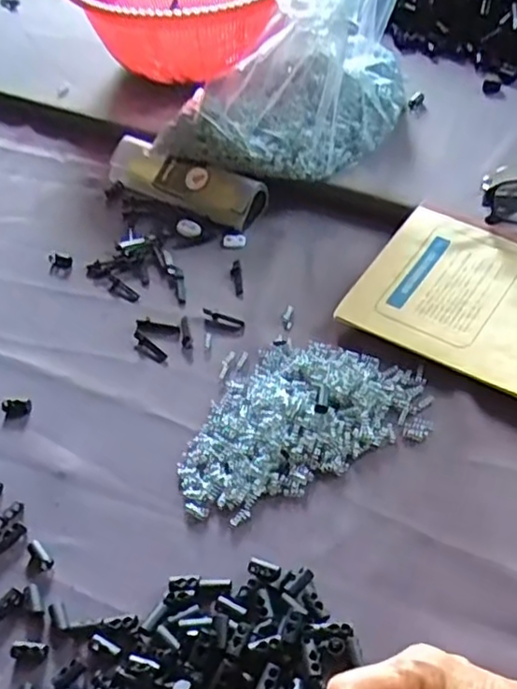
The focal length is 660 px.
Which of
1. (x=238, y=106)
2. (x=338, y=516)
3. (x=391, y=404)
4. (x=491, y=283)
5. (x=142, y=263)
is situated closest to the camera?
(x=338, y=516)

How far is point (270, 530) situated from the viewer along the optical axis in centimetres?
38.4

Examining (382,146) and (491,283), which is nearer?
(491,283)

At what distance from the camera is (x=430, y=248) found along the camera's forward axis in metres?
0.532

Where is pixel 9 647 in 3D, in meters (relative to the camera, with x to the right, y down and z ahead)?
(-0.136, 0.167, 0.350)

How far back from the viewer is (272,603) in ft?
1.139

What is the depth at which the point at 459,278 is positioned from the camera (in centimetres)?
50.8

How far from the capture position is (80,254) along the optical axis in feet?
1.967

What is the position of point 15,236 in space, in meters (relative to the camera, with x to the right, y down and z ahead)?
(-0.216, -0.092, 0.631)

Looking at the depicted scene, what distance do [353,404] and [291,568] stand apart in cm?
12.6

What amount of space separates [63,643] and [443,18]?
2.425 ft

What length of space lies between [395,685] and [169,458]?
0.224 m

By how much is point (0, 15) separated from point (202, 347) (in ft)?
2.152

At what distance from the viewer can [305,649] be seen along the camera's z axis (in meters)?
0.322

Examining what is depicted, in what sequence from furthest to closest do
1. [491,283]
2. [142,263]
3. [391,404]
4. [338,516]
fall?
[142,263], [491,283], [391,404], [338,516]

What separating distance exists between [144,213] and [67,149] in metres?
0.148

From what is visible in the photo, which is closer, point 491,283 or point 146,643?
point 146,643

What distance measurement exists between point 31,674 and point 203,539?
0.385ft

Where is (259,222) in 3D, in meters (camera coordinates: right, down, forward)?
(0.003, -0.103, 0.597)

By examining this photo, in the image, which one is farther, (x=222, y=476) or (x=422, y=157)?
(x=422, y=157)

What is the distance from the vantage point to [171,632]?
0.343m

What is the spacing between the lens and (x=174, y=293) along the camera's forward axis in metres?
0.551

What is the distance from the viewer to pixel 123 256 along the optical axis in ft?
1.915
